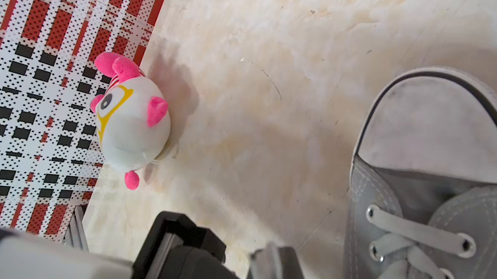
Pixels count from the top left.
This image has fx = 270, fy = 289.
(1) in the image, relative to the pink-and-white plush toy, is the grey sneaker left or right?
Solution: Right.
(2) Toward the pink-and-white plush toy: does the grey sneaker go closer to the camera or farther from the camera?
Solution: Farther.
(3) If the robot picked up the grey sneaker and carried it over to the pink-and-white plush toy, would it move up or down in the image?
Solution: Up.
